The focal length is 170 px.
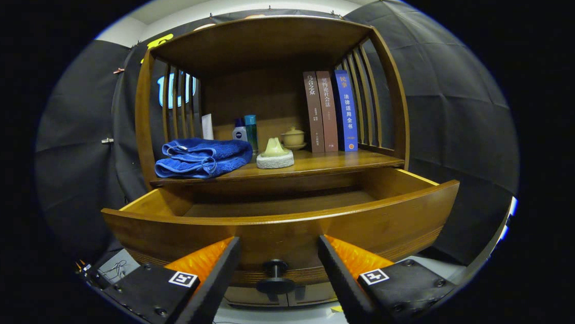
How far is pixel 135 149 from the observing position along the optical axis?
31.17 inches

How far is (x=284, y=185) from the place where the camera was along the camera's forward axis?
1.471 ft

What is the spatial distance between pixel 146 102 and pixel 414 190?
22.60 inches

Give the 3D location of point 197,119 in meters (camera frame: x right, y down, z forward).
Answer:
(-0.319, -0.182, 0.524)

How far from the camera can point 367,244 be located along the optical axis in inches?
5.45

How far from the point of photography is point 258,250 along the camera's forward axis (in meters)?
0.131

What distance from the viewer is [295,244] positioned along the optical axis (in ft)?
0.434

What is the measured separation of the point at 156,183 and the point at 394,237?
0.413 meters

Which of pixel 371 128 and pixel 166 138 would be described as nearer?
pixel 166 138

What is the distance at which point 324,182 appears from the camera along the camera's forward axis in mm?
453

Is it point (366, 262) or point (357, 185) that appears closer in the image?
point (366, 262)

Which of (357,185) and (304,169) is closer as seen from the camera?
(304,169)

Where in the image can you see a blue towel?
[200,158]

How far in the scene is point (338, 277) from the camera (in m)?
0.075

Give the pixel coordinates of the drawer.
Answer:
(280, 220)

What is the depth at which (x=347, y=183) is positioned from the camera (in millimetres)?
458

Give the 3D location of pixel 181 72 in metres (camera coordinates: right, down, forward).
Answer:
(-0.349, -0.356, 0.401)

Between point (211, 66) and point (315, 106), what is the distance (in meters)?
0.392

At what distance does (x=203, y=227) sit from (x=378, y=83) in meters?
1.077
